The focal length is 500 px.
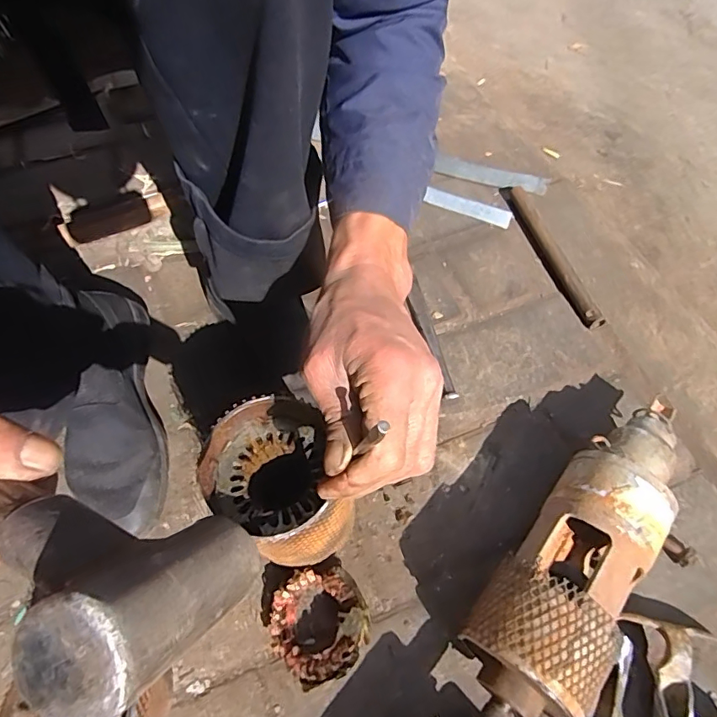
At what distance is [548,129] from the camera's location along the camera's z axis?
111.3cm

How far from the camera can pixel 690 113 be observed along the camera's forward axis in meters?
1.143

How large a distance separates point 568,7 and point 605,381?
1407 mm

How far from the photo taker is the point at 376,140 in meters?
0.328

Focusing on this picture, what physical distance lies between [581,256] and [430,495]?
1.334 ft

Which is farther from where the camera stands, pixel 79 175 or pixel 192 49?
pixel 79 175

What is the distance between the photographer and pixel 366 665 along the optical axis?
17.20 inches

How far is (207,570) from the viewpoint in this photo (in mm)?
184

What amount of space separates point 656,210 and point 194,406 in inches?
37.07

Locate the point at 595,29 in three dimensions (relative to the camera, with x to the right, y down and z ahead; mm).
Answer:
(656, -910, 1371)

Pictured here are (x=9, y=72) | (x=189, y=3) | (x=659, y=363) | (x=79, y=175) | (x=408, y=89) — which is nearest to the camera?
(x=189, y=3)

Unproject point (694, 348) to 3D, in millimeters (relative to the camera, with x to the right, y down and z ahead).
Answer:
(409, -12, 603)

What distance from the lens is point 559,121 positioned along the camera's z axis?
1.126 meters

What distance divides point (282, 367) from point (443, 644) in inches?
12.23

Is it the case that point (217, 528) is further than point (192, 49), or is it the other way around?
point (192, 49)

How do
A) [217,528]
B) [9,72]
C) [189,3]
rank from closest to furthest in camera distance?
[217,528]
[189,3]
[9,72]

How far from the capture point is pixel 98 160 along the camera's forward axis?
0.789 m

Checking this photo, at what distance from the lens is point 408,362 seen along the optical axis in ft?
0.843

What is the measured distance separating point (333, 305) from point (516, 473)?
330 millimetres

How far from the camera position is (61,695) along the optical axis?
0.139 metres

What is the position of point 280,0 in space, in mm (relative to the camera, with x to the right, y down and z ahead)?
(-36, -163, 226)

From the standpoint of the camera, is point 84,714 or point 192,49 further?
point 192,49

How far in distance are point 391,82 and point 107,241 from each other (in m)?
0.505
